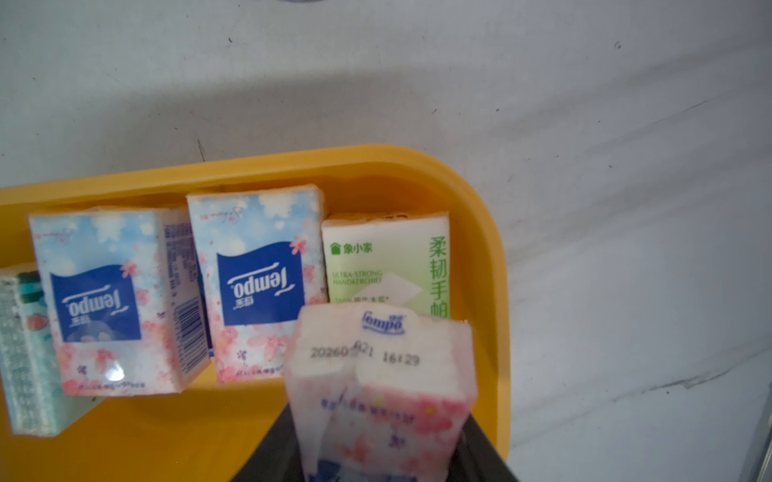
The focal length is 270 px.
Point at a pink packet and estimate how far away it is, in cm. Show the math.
Position in the image: (383, 376)
Endpoints: (286, 391), (477, 391)
Size in the image = 477 − 286 = 191 px
Actual size ≈ 4.6 cm
Distance = focal length × actual size ÷ size in the image = 270 × 4.6 ÷ 191 = 6.5 cm
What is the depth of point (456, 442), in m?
0.067
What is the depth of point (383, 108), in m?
0.152
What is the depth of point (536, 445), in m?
0.190
